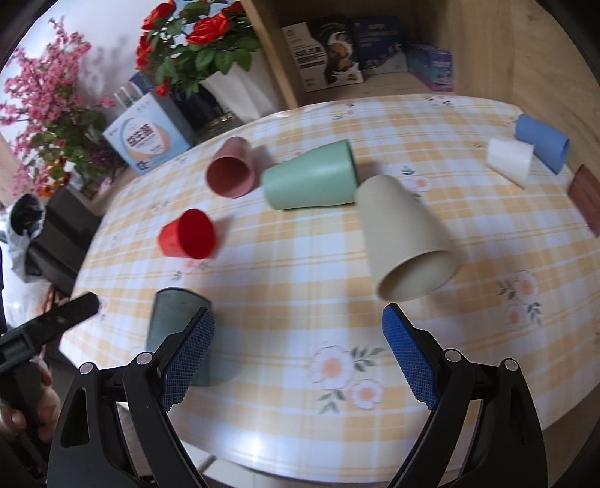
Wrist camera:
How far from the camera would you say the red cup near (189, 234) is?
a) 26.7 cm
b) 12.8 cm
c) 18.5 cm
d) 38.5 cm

a) 26.7 cm

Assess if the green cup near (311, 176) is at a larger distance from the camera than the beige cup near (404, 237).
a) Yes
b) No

a) Yes

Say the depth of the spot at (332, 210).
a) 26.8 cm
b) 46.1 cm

a) 26.8 cm

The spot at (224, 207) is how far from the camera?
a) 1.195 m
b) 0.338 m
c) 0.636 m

b) 0.338 m

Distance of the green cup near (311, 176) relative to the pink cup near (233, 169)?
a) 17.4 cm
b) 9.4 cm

a) 17.4 cm

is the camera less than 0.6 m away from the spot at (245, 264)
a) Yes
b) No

a) Yes

